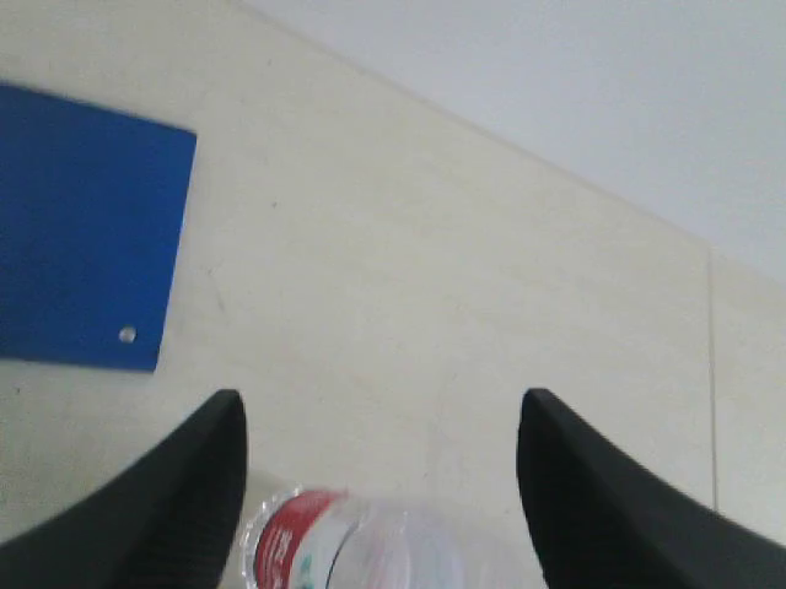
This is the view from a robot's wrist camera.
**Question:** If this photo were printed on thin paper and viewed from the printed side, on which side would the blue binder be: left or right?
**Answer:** Left

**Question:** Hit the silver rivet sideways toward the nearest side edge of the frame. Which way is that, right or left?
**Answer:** Left

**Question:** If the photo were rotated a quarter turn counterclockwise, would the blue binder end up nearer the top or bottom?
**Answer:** Bottom

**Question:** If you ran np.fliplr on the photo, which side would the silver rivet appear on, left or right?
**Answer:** Right

